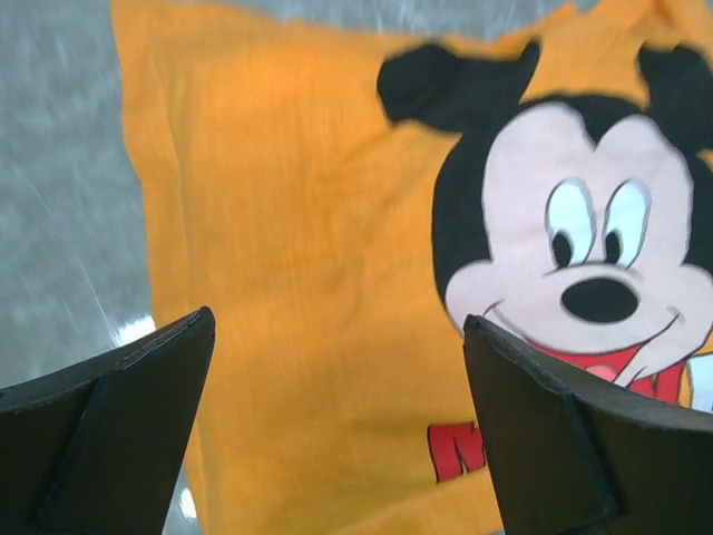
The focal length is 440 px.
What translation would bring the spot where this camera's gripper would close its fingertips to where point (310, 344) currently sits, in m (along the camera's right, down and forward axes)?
(-0.027, 0.037, 0.173)

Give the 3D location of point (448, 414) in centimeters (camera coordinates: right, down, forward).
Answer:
(7.1, 10.9, 32.9)

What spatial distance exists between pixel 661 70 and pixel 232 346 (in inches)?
17.93

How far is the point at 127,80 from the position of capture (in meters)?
0.387

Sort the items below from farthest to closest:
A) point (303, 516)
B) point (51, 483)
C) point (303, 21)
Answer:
point (303, 21) > point (303, 516) > point (51, 483)

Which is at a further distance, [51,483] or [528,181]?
[528,181]

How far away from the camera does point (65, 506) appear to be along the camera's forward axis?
76 millimetres

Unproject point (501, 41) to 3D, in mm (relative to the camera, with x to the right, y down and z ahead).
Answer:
(155, -240, 454)

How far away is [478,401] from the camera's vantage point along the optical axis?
0.132m

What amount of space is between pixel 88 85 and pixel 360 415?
1.202ft

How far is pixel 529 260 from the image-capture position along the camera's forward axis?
35.6 cm

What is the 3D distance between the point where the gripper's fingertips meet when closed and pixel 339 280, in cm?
17.5

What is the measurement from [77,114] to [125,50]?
7.3 cm

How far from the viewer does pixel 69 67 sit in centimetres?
38.0

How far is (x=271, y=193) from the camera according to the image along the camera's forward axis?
325 mm

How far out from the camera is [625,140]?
1.266ft

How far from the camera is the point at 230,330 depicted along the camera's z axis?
0.323 meters

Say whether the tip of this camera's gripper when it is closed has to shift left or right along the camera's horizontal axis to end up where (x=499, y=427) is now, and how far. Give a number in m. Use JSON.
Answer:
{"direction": "right", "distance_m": 0.043}

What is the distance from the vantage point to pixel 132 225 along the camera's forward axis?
14.64 inches

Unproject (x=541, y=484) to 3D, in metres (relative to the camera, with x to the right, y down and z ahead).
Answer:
(0.037, 0.043, 0.086)

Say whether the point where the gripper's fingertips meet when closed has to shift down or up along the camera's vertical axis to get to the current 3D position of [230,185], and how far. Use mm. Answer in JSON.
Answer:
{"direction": "up", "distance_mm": 82}

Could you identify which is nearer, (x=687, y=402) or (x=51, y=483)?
(x=51, y=483)

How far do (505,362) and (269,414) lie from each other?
24.5 centimetres

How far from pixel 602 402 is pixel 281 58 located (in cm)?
34.8

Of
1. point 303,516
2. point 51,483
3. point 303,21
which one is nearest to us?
point 51,483

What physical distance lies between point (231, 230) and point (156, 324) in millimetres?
109
